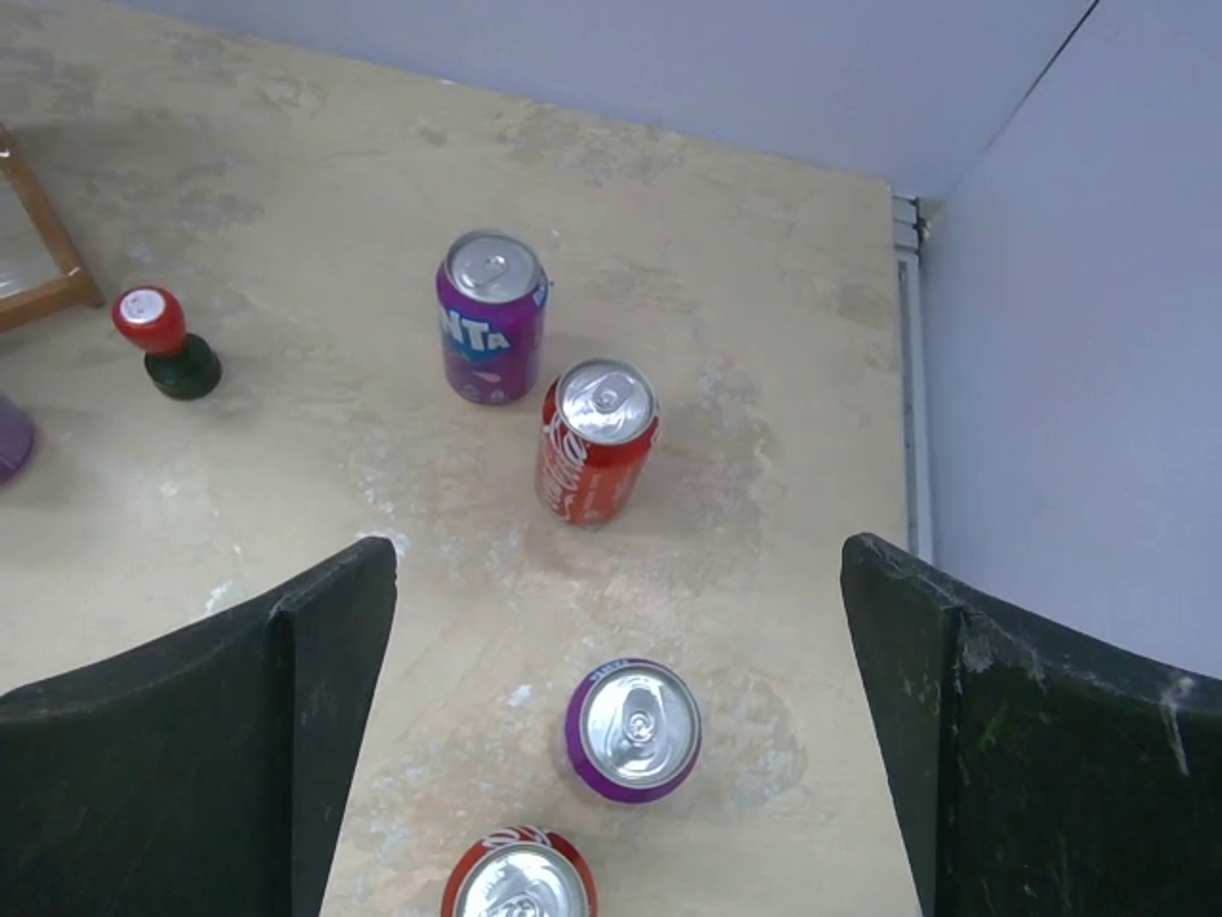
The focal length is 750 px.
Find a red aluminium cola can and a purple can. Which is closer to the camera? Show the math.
Red aluminium cola can: at (524, 870), depth: about 30.5 cm
Purple can: at (634, 715), depth: about 33.9 cm
Compare the depths: 30.5 < 33.9
Closer: red aluminium cola can
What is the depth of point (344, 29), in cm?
62.3
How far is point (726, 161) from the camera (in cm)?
65.6
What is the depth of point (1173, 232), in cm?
40.5
